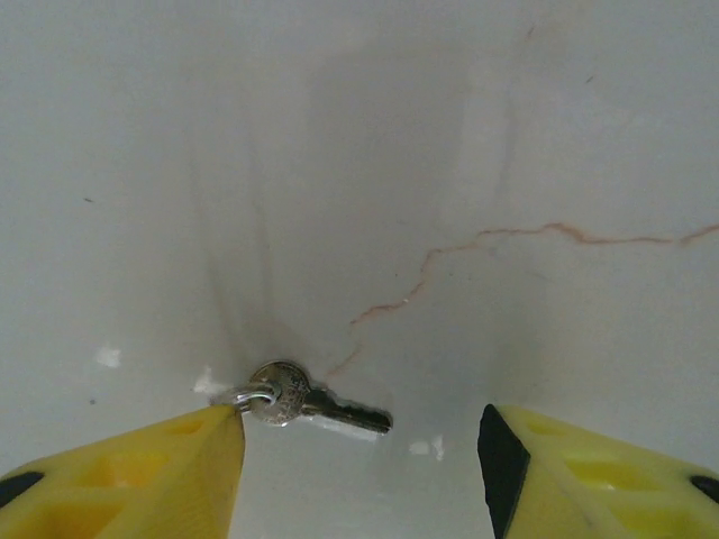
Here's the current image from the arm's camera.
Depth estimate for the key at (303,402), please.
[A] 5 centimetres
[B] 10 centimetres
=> [B] 10 centimetres
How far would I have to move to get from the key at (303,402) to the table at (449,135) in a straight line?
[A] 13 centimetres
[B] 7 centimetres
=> [B] 7 centimetres
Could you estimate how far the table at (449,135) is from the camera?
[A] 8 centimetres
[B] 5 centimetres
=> [A] 8 centimetres
